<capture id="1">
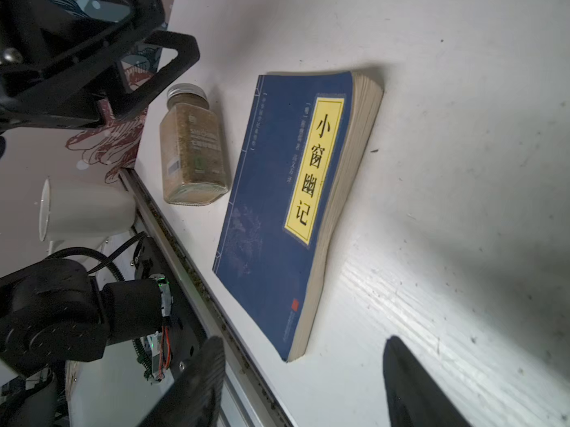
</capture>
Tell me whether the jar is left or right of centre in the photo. Left
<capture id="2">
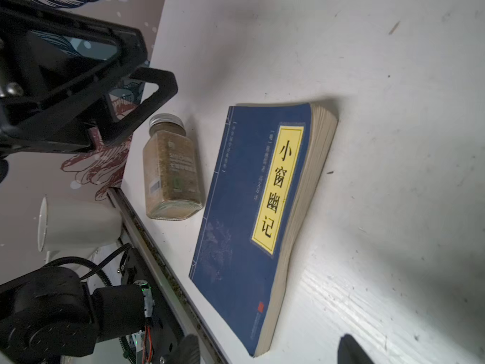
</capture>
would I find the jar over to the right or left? Left
